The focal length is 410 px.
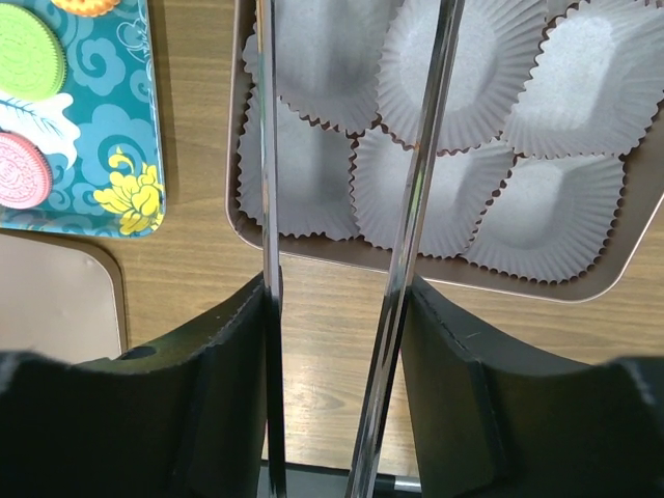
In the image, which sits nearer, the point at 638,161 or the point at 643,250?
the point at 638,161

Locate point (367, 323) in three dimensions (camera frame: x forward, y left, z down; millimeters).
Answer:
(266, -21, 47)

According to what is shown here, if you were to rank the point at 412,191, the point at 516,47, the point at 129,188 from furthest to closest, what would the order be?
the point at 129,188 > the point at 516,47 > the point at 412,191

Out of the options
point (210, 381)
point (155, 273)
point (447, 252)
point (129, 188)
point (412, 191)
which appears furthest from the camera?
point (155, 273)

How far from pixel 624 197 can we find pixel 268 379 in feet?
0.577

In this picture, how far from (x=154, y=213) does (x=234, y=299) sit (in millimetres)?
152

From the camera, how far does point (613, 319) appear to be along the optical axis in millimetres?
251

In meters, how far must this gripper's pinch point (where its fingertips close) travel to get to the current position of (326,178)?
0.077

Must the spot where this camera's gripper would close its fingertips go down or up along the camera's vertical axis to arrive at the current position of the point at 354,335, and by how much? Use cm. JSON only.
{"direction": "down", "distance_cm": 4.0}

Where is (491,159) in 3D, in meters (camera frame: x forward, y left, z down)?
(0.191, -0.073, -0.043)

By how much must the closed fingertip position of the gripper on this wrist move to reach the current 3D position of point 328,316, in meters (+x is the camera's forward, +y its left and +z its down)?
(0.117, 0.004, 0.027)

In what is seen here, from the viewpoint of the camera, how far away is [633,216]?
17.7cm

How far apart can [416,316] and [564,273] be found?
12.1 cm

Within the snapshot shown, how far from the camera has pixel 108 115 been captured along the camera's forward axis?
22.0 cm

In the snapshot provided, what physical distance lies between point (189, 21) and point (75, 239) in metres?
0.154

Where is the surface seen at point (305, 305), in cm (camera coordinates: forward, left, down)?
(26.4, 2.0, 3.6)

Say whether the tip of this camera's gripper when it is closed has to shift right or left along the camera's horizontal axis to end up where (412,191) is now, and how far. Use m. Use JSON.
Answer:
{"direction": "right", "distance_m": 0.022}

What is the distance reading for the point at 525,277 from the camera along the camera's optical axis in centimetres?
19.6

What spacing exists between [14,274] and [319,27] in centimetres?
25.3

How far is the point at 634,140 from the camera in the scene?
17.5cm

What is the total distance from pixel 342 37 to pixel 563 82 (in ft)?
0.326

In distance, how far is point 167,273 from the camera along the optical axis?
263 mm

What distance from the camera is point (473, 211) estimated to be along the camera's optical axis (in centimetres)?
20.2

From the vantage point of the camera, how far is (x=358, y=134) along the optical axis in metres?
0.191

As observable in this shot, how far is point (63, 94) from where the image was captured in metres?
0.216

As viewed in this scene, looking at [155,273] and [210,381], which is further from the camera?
[155,273]
